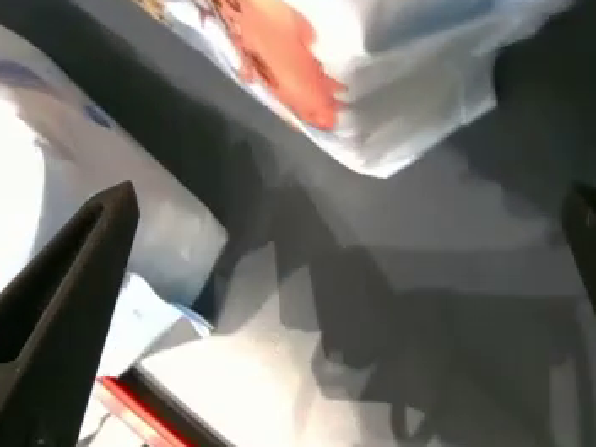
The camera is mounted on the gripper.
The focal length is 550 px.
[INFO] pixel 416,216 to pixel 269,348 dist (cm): 6.9
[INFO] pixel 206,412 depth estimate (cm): 20.5
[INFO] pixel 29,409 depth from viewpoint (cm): 7.8
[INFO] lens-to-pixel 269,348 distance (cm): 20.0
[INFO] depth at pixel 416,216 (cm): 19.6
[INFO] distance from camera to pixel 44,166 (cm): 11.1
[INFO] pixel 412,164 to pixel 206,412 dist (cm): 11.7
